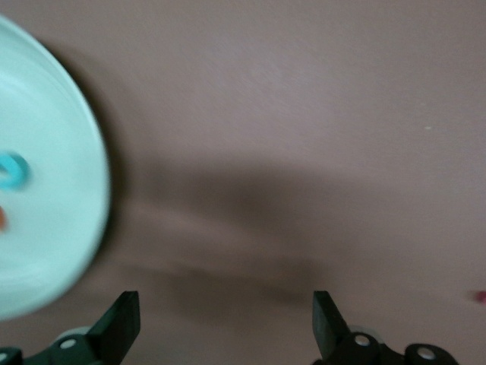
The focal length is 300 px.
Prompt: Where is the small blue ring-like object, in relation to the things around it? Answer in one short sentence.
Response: The small blue ring-like object is on the pale turquoise plate.

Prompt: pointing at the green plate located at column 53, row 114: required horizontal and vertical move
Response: Left 11.5 cm / up 10.6 cm.

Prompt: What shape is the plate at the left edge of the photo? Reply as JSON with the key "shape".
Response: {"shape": "round"}

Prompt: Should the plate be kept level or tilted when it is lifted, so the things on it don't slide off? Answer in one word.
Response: Level

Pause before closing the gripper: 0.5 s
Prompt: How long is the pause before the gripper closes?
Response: 0.5 seconds

